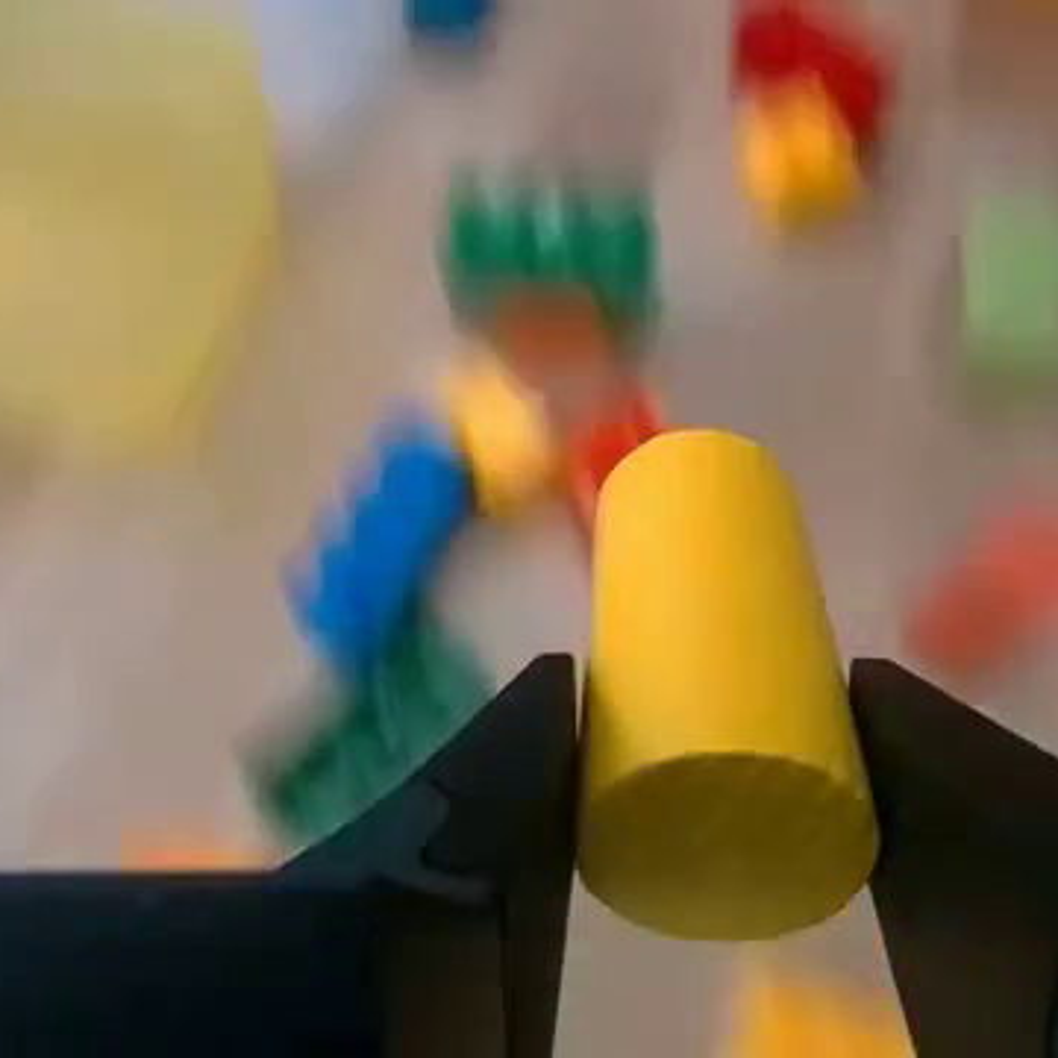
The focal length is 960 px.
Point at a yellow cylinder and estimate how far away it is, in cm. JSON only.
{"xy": [724, 809], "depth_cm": 8.4}
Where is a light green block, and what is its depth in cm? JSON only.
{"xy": [1012, 233], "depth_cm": 31.3}
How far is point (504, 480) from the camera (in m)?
0.267
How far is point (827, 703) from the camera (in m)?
0.090
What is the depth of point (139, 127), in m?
0.320
